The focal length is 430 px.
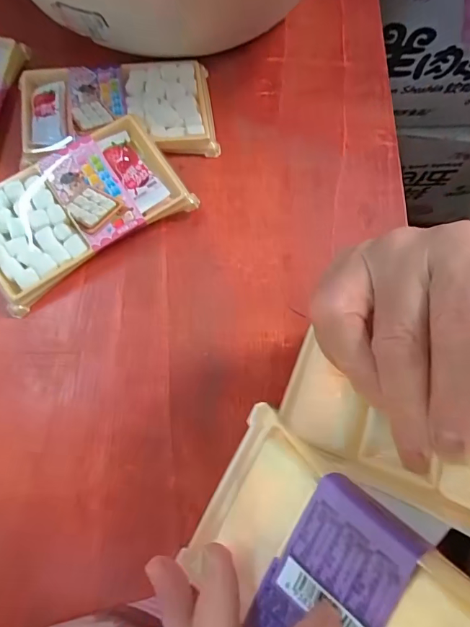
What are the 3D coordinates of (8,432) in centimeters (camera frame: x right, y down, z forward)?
(-13.1, 6.9, 24.7)

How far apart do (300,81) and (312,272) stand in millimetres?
159

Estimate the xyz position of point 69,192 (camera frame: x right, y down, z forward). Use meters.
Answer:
(-0.102, -0.074, 0.263)

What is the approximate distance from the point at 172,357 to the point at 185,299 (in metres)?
0.04

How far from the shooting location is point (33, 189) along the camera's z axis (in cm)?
26.3

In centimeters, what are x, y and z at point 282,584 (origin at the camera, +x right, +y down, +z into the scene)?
(1.6, 9.4, 14.9)

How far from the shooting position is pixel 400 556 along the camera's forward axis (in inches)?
4.93

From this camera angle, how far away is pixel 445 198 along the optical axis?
0.94m

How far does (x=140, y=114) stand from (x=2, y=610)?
304 mm

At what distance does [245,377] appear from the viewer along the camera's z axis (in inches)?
10.42

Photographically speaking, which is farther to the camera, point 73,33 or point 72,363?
point 73,33

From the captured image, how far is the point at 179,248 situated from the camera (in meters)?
0.29

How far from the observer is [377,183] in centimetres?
30.9

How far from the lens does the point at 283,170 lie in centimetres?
30.5

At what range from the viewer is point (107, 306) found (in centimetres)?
27.0

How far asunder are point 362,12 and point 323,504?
0.38 m

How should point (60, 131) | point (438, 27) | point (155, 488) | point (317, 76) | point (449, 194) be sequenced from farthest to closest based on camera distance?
1. point (449, 194)
2. point (438, 27)
3. point (317, 76)
4. point (60, 131)
5. point (155, 488)

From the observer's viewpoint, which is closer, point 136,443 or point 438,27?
point 136,443

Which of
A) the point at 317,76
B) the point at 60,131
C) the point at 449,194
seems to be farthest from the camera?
the point at 449,194

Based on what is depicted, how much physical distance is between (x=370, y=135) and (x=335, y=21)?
0.10 meters

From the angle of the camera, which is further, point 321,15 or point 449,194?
point 449,194

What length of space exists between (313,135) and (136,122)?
126 mm

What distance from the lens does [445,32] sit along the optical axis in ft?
1.87
